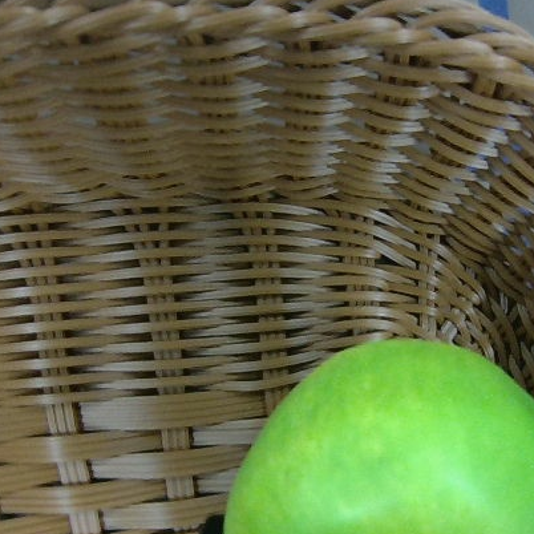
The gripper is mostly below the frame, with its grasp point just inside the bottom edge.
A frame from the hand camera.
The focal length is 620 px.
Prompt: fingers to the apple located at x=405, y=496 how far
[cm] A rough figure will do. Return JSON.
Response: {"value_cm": 5}

